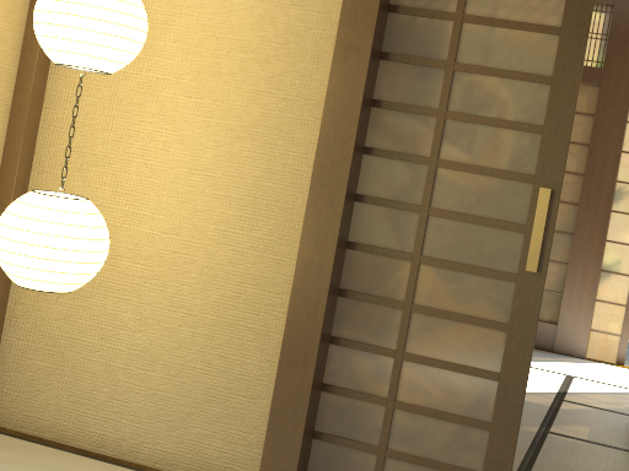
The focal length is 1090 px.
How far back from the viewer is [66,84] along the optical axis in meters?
4.28

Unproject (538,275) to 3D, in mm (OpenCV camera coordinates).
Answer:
(799, 141, 3873)

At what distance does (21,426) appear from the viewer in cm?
436

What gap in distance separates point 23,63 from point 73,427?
1421 millimetres

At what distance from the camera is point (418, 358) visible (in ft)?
13.2

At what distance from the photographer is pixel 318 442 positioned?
4140 mm

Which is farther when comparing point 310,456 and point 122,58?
point 310,456

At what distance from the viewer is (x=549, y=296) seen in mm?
9005

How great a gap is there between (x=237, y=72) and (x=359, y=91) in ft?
1.63

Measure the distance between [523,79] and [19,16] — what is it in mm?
1929

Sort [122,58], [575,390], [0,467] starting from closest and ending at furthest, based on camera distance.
[122,58], [0,467], [575,390]

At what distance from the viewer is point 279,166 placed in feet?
13.2

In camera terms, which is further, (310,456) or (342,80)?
(310,456)

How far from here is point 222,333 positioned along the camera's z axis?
4107 millimetres

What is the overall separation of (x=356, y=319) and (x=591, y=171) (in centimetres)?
521

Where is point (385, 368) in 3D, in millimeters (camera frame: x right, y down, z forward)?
(262, 489, 4056)

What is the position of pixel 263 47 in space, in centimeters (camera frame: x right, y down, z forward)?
(-19, -70, 404)

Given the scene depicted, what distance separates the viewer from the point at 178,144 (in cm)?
414

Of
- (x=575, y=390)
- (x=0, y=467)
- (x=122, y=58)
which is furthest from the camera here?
(x=575, y=390)

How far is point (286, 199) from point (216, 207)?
279mm

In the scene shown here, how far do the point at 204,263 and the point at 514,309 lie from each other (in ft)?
3.80

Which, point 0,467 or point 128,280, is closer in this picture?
point 0,467

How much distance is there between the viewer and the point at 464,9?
3.94 m
